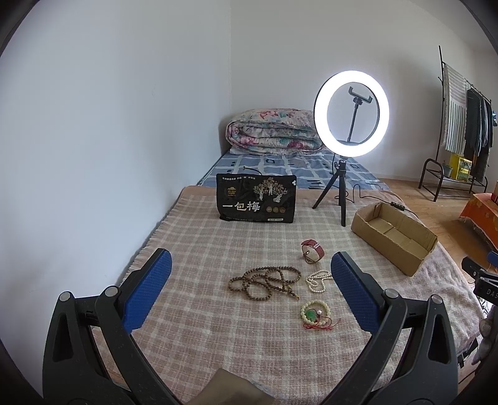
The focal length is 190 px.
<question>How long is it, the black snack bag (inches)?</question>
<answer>9.4</answer>
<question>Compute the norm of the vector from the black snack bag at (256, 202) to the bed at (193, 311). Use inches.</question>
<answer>14.2</answer>
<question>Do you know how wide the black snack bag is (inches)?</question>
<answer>5.7</answer>
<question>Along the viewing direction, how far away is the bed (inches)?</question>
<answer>12.5</answer>
